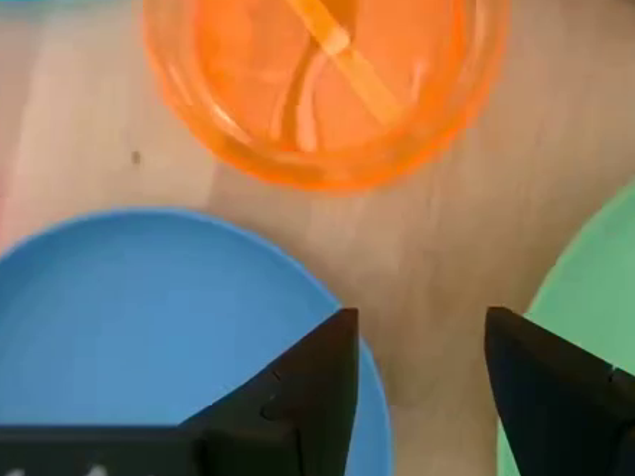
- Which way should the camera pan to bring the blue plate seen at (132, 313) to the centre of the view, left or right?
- Left.
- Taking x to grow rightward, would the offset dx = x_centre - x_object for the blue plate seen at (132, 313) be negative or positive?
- Positive.
